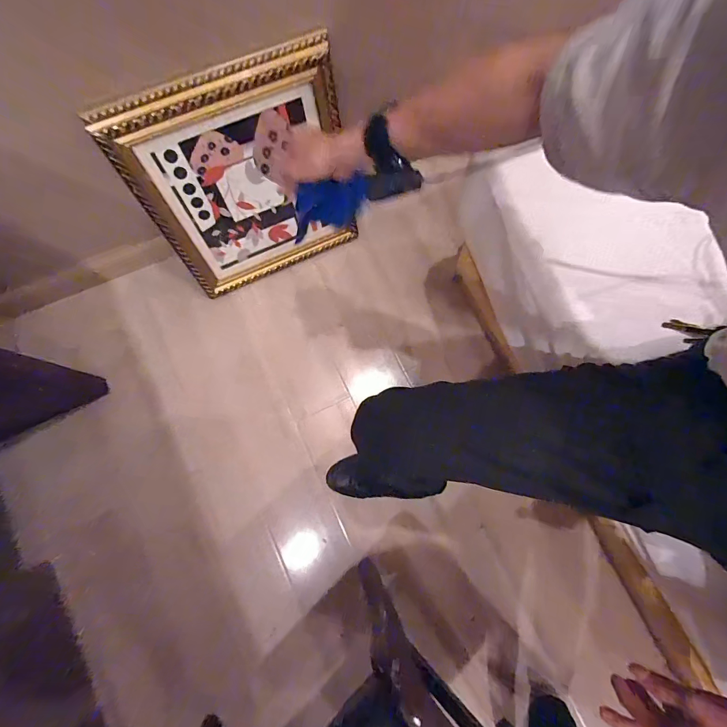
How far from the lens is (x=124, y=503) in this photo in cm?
95.3

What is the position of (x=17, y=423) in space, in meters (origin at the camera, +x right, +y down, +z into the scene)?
(-0.784, 0.137, 0.856)

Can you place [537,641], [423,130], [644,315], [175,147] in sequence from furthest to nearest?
[537,641], [175,147], [644,315], [423,130]

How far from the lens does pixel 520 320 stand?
61.5 centimetres

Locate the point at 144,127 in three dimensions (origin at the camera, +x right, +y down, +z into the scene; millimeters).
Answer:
(-370, -398, 638)

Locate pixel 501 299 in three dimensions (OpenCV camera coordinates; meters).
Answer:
(0.243, -0.113, 0.666)

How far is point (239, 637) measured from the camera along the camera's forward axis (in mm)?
842

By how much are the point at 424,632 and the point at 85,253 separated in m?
1.21

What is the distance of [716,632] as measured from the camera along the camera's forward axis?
21.40 inches

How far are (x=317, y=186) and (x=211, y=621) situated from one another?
0.94 meters

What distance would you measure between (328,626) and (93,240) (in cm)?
106.6

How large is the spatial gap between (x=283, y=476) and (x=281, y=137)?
0.76 metres

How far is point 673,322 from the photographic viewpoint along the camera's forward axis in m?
0.49

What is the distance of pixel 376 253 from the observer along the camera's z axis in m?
1.06

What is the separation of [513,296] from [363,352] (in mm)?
458

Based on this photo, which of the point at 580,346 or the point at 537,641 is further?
the point at 537,641

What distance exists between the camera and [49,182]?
83.8 centimetres

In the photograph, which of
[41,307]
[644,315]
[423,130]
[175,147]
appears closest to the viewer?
[423,130]

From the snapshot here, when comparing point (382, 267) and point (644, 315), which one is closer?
point (644, 315)

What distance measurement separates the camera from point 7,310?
2.908 feet

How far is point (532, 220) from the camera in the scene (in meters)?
0.51

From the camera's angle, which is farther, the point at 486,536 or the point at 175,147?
the point at 486,536

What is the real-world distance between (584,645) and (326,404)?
76.4 cm
